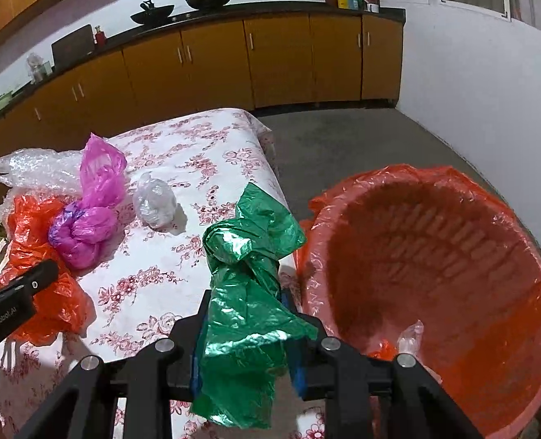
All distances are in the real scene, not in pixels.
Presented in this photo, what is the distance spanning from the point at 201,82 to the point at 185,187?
1.440 m

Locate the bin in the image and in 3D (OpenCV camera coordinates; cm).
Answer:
(454, 254), at (24.6, 4.2, 27.0)

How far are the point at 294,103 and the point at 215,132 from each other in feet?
4.766

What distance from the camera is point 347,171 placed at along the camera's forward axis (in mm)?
1136

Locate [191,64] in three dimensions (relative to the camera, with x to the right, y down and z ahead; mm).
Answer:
(-456, -963, 1290)

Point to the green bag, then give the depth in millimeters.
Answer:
(248, 286), 96 millimeters

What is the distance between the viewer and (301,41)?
1.318 metres

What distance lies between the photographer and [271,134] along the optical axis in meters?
0.555

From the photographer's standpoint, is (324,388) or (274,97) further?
(274,97)

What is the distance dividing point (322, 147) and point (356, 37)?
2.987ft

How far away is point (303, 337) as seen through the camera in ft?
0.242

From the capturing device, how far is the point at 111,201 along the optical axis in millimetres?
209

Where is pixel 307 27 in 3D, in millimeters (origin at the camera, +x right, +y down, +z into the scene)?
(261, -1214, 1253)

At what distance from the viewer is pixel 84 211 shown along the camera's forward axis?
0.188 m

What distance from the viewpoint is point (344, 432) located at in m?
0.039

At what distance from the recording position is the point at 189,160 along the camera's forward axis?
30.2cm

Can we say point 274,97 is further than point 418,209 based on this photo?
Yes

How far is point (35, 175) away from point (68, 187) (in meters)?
0.059

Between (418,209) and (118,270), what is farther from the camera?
(418,209)
